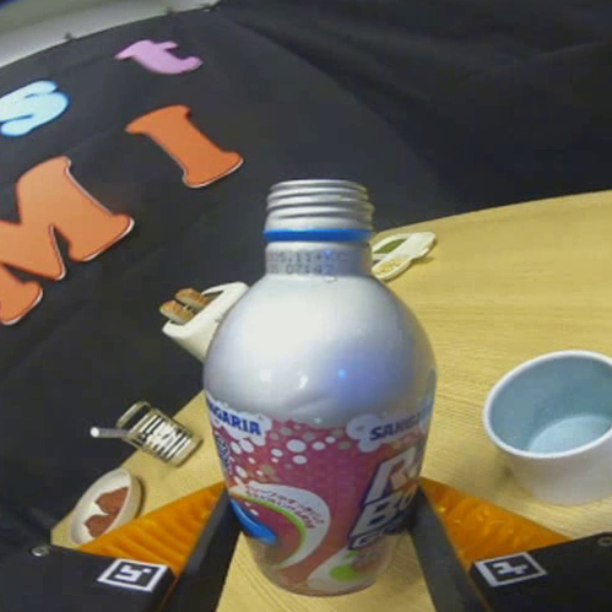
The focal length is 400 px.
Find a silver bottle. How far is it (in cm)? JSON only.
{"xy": [323, 356], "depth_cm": 8.6}
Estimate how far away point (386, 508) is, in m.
0.105
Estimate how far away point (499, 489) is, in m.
0.190
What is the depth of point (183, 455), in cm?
43.9
